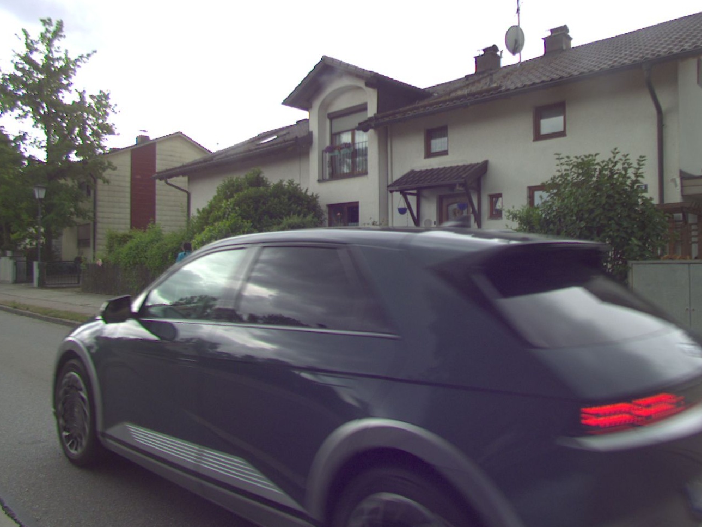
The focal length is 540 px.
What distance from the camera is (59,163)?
28049 millimetres

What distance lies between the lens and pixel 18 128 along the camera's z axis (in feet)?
91.8

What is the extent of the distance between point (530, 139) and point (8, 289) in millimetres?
22311

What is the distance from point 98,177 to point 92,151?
5.80 ft

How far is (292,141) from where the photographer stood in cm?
1713

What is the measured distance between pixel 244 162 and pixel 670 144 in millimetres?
13775

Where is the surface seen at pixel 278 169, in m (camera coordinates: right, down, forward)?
(-2.54, -3.23, 19.16)

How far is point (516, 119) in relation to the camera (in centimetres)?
1237

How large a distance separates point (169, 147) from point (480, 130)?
1013 inches

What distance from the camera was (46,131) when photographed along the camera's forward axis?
3020 centimetres

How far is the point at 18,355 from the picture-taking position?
8314mm

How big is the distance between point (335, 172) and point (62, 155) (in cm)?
1739

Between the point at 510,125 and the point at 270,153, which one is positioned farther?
the point at 270,153

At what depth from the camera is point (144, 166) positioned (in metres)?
33.1

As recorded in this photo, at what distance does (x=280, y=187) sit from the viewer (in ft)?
51.1

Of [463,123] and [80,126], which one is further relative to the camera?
[80,126]

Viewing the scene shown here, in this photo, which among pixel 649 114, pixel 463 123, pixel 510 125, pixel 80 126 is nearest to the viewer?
pixel 649 114

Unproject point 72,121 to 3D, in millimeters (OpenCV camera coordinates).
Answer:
(-14284, -7095, 28552)

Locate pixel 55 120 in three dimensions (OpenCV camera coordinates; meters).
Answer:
(-15.53, -7.34, 29.30)

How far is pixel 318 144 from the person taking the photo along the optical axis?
17099 millimetres

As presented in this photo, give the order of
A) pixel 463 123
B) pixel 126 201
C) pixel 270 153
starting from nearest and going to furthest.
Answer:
pixel 463 123 < pixel 270 153 < pixel 126 201

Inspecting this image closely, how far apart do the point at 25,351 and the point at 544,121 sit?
10953 millimetres

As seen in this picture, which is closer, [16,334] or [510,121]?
[16,334]
